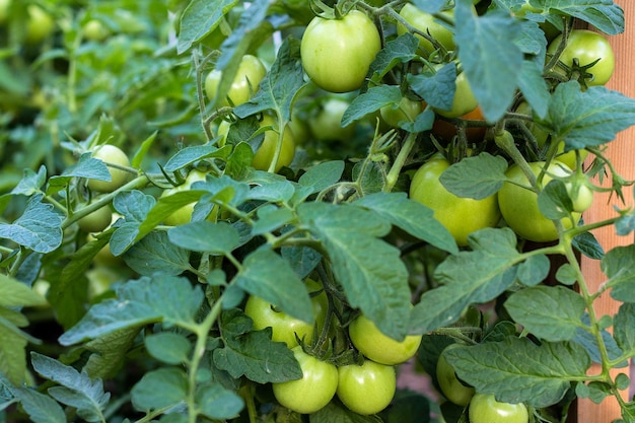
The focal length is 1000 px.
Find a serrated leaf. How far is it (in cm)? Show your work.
Position in the image: (520, 369)
Edge pixels: (451, 365), (585, 371)
Span in pixels = sqrt((585 - 451)^2 + (371 - 365)^2) = 134 px
Actual span: about 9.5 cm
Distance = focal length * actual span / span in pixels = 1000 * 9.5 / 134 = 70.9 cm
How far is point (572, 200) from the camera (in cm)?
70.1
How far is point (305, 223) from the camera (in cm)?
65.3
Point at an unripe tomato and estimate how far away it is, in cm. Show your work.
Position in the image: (451, 203)
Edge pixels: (415, 173), (485, 227)
Span in pixels = sqrt((485 - 415)^2 + (227 - 173)^2) = 88 px
Actual span: about 6.8 cm
Distance = focal length * actual span / span in pixels = 1000 * 6.8 / 88 = 77.3 cm
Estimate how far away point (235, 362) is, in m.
0.755
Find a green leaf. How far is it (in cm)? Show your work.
Position in the image: (139, 307)
Edge pixels: (59, 338), (200, 289)
Span in pixels = sqrt((200 - 59)^2 + (338 - 289)^2) = 149 px
Actual span: about 9.6 cm
Distance = focal length * actual span / span in pixels = 1000 * 9.6 / 149 = 64.4 cm
